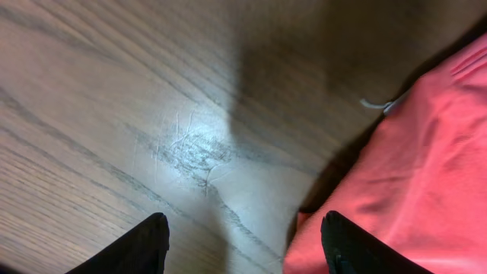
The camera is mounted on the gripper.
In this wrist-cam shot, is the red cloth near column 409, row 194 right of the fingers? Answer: yep
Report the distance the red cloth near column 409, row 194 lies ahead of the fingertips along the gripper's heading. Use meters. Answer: 0.06
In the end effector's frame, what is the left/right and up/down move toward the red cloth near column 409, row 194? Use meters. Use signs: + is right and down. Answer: [0.11, 0.03]
